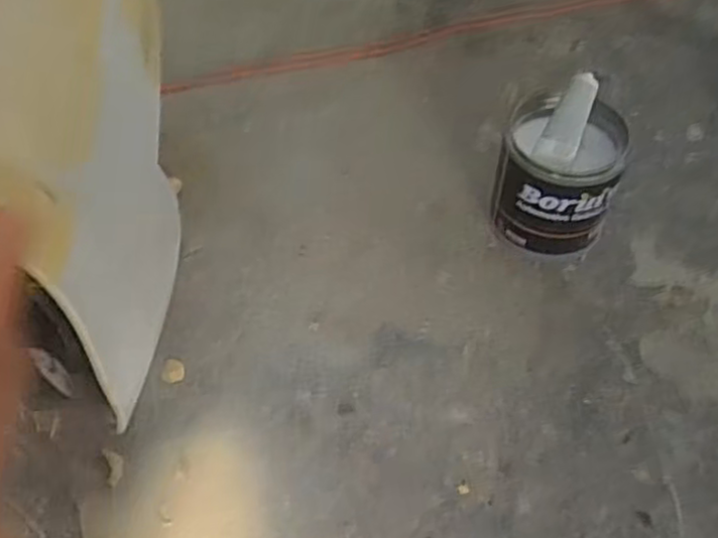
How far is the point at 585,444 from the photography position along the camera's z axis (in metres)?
0.805

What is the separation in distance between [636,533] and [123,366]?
20.87 inches

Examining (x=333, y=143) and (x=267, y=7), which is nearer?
(x=333, y=143)

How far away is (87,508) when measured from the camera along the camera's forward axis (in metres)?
0.739

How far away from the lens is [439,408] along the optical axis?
2.766ft

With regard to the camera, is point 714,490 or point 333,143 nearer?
point 714,490

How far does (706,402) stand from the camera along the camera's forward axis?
0.844m

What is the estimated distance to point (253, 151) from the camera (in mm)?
1098

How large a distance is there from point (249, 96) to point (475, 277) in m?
0.478

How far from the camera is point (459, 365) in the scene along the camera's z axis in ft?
2.865

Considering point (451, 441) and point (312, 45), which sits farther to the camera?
point (312, 45)

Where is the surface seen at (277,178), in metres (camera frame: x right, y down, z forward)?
(-0.117, -0.130, 1.065)

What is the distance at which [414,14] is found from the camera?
1.299m

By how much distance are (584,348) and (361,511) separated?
0.332 m

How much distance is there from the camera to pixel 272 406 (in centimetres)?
83.4

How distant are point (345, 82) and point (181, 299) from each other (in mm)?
474

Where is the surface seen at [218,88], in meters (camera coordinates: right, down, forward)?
(-0.222, -0.285, 1.166)

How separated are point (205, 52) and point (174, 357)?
0.562 metres

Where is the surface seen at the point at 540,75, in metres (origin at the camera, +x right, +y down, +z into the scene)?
(0.284, -0.305, 1.163)

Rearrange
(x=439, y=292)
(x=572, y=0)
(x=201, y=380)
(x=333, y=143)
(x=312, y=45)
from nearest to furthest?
(x=201, y=380)
(x=439, y=292)
(x=333, y=143)
(x=312, y=45)
(x=572, y=0)

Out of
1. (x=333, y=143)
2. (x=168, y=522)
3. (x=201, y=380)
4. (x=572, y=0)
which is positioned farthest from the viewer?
(x=572, y=0)

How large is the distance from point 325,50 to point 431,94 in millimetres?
201

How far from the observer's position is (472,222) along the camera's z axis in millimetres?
1007
